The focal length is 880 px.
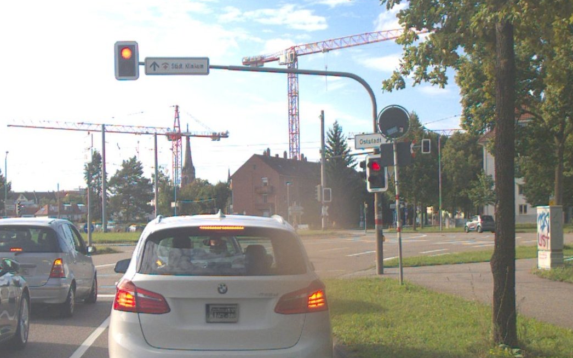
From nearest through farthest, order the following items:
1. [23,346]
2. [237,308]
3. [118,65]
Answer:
[237,308] < [23,346] < [118,65]

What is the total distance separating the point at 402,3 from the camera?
8160 millimetres

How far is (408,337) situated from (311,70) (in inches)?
603

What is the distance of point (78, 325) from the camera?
509 inches

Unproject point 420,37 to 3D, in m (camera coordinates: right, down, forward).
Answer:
(1.62, -1.64, 11.03)

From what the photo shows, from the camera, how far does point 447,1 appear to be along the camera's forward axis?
30.9 ft

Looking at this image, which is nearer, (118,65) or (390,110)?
(390,110)

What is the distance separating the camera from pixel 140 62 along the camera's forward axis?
2379 cm

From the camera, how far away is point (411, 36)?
11033 mm

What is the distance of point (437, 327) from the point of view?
35.9 ft

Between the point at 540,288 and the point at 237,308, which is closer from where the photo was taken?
the point at 237,308

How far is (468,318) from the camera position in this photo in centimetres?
1171

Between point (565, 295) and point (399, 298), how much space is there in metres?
2.86

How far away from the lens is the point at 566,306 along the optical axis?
13524mm

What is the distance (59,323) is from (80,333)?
115cm

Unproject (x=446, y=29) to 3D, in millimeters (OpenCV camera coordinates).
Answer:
(1884, -1681, 10770)

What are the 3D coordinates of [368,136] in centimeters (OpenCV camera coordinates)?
(225, -112, 2485)

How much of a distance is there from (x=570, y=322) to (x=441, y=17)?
4.28 m

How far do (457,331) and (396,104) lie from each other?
8.26 m

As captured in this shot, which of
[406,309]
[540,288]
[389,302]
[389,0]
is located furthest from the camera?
[540,288]

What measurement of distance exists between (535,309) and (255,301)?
311 inches

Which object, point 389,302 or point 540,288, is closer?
point 389,302

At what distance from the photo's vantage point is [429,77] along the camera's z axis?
11.0 metres
